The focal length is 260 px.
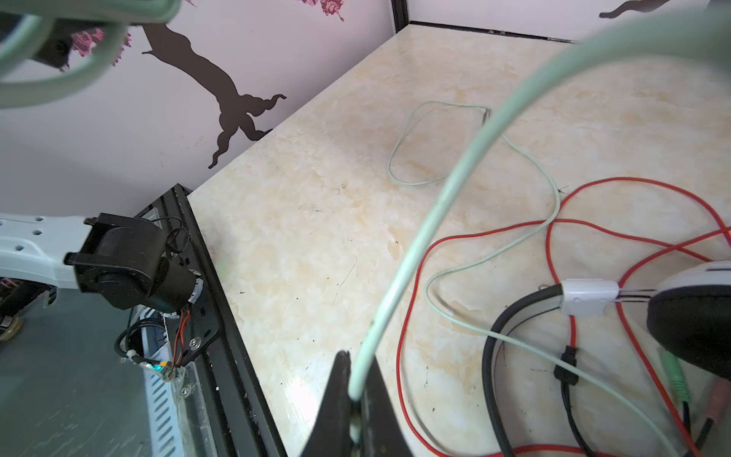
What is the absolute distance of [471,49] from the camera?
1.777 ft

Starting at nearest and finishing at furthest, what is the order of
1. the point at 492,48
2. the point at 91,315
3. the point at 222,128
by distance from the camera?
the point at 91,315
the point at 492,48
the point at 222,128

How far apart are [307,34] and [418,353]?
2.226ft

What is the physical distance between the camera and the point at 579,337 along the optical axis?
9.23 inches

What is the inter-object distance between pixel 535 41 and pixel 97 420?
89.4cm

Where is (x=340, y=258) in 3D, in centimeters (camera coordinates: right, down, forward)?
(-1.9, 5.5, 36.0)

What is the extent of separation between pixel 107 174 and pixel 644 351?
833 millimetres

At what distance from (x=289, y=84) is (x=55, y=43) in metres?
0.581

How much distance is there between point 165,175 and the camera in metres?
0.588

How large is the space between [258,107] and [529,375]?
688 millimetres

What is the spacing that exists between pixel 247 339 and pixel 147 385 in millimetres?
145

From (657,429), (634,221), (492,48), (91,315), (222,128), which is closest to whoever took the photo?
(657,429)

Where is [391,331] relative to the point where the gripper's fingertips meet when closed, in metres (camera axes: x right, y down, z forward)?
(0.043, 0.070, 0.192)

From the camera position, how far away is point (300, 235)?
0.406 m

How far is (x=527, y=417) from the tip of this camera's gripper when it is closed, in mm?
221

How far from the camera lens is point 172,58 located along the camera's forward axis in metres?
0.500

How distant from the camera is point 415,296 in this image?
0.300 m

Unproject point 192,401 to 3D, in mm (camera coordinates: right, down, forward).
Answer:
(-194, 208, 307)

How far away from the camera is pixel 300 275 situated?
364 mm

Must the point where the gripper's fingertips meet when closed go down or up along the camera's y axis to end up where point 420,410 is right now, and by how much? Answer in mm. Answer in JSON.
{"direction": "down", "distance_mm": 121}

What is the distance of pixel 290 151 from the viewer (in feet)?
1.774

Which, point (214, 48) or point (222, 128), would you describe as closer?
point (214, 48)

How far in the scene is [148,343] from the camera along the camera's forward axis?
380 mm

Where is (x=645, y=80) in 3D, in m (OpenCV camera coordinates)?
(0.416, -0.181, 0.366)

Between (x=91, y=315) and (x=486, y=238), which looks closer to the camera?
(x=486, y=238)

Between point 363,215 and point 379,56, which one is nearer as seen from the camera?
point 363,215

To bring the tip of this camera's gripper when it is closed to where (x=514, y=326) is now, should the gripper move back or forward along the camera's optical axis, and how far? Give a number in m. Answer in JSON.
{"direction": "forward", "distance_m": 0.160}
